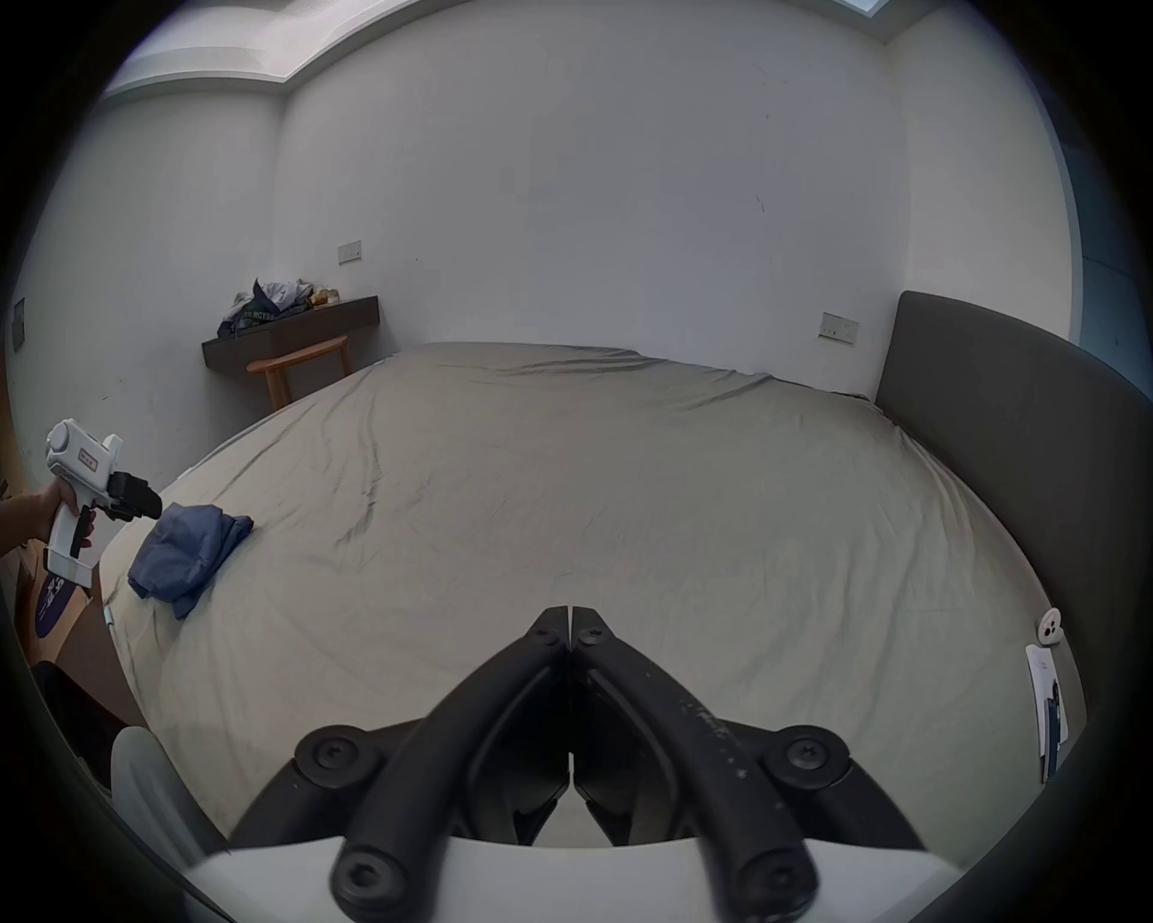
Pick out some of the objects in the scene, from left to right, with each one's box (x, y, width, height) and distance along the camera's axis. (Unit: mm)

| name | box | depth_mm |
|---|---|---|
| white wall socket | [337, 240, 25, 24] | 1226 |
| white wall socket | [819, 312, 40, 34] | 1002 |

